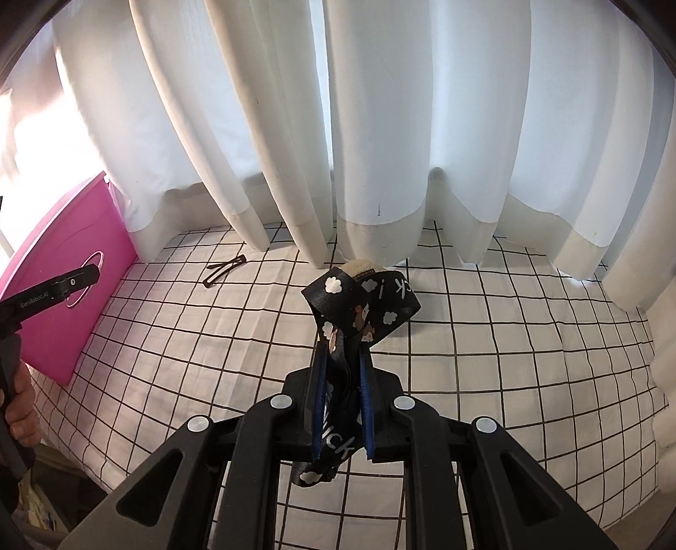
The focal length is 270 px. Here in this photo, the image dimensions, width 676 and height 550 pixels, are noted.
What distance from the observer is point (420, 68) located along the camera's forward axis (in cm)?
16.8

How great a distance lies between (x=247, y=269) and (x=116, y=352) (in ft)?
0.781

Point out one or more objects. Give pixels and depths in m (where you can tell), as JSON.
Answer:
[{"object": "pink box", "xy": [73, 237]}, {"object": "black patterned strap", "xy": [361, 307], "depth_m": 0.111}, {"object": "checked cloth", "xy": [491, 341], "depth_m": 0.239}, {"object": "clip", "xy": [223, 268], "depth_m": 0.352}, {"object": "pouch", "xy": [359, 267], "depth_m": 0.130}]

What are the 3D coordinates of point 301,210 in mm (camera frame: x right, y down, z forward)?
(-39, -68, 272)

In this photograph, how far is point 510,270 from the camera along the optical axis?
0.987ft

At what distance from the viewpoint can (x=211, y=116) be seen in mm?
284

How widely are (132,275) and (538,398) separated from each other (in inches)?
24.16

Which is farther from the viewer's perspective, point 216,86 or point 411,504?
point 216,86

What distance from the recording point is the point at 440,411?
0.663ft

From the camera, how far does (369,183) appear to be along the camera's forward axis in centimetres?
23.4

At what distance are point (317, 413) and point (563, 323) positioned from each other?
328 mm

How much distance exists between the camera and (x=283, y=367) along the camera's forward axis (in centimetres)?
24.7

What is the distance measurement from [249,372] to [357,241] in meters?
0.181

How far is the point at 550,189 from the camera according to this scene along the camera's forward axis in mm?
248

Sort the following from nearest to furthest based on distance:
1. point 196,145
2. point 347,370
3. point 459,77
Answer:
point 347,370, point 459,77, point 196,145

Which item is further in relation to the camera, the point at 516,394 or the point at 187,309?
the point at 187,309

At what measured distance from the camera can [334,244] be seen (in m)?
0.359

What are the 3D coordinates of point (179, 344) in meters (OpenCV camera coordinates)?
(-0.192, 0.081, 0.273)
